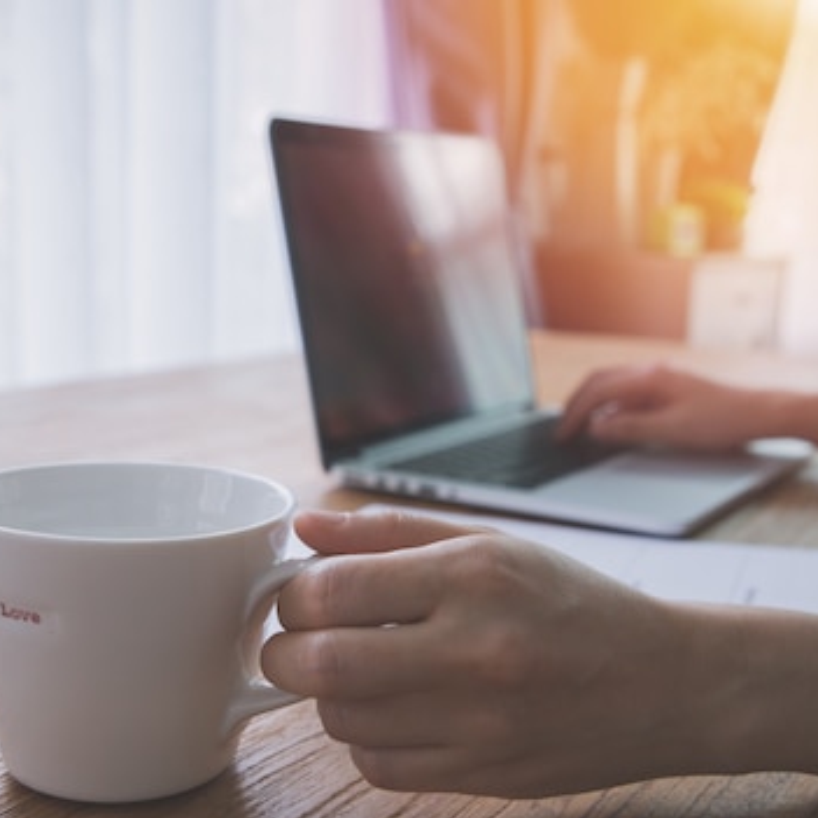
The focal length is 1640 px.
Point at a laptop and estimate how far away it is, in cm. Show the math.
Pixel: (453, 343)
Opposite edges: (271, 124), (653, 534)
Span in pixels = √((653 − 271)² + (534 − 124)²) = 560 px
Real span ≈ 33.3 cm
Distance = focal length × real span / span in pixels = 1640 × 33.3 / 560 = 97.5 cm
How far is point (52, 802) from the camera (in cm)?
57.5
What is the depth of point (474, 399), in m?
1.071
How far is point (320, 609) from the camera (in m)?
0.564
